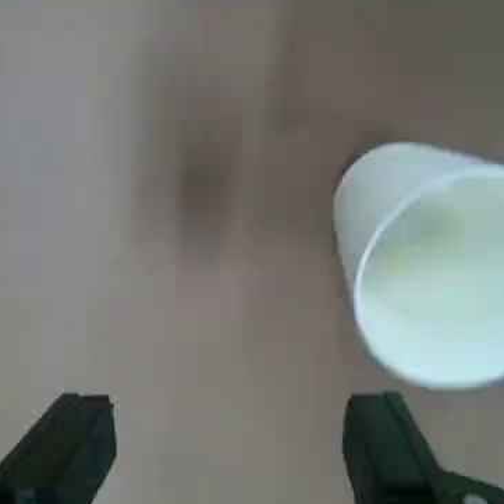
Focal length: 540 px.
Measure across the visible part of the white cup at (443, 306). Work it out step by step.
True span: about 7.7 cm
Edges: (423, 386), (480, 161)
Apparent span = sqrt((480 - 423)^2 + (386 - 161)^2) = 232 px
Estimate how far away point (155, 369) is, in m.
0.26
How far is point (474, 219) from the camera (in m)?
0.23
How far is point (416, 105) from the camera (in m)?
0.23
